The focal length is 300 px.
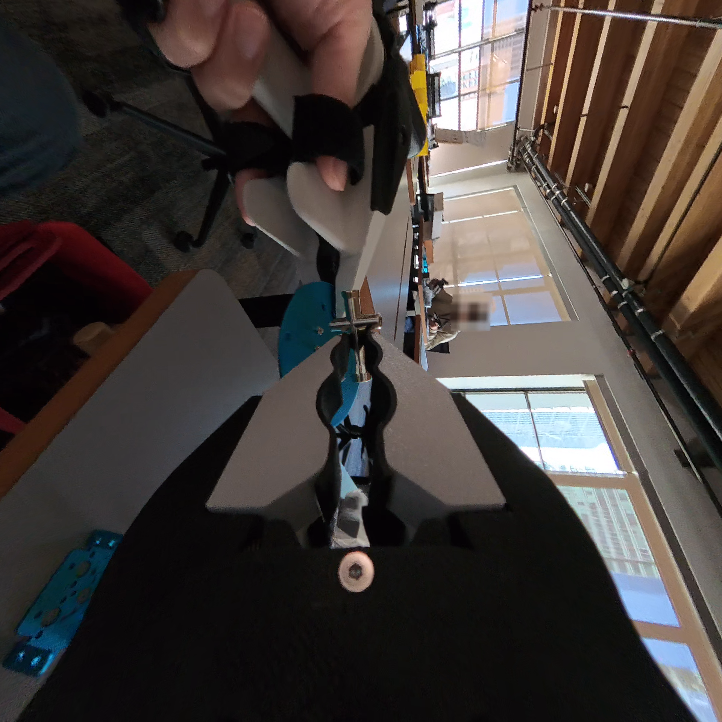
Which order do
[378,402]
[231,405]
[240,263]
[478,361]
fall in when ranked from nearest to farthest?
[378,402], [231,405], [240,263], [478,361]

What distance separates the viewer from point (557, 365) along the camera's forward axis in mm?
3952

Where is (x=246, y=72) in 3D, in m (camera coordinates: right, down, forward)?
(-0.045, -0.113, 0.119)

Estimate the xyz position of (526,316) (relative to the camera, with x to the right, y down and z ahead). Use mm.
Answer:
(2575, -699, 4709)

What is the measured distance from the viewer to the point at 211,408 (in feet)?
0.89

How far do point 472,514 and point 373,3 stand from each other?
9.10 inches

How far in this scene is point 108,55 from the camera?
883mm

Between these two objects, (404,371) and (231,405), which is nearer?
(404,371)

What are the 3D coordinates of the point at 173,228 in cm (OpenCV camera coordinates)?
(-66.6, -47.2, 107.6)

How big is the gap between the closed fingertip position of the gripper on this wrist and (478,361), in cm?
443.2

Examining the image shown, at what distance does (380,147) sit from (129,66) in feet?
4.41

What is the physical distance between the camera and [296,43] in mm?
132

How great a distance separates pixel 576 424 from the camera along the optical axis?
12.221 ft

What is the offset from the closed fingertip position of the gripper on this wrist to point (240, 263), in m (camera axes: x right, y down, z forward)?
(-0.571, -0.449, 1.280)

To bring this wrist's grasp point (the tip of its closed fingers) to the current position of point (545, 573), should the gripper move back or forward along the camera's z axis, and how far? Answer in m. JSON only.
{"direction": "back", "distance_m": 0.100}

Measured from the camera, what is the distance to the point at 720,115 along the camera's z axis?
8.828ft

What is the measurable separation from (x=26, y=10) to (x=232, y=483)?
1.30 m

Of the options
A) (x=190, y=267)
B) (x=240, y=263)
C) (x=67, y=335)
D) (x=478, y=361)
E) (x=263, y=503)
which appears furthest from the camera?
(x=478, y=361)

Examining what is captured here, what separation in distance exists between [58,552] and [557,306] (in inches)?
221.12

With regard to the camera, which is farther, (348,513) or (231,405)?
(348,513)

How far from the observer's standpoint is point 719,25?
81.92 inches

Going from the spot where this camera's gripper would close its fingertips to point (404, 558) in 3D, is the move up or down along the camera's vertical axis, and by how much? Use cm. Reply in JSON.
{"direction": "down", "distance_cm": 4.7}

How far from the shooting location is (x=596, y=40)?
4.68 metres

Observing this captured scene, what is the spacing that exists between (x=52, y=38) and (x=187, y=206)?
45.9 cm

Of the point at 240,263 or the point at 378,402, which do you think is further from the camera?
the point at 240,263

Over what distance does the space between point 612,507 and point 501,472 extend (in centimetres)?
423.0

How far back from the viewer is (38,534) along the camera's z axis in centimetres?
15.4
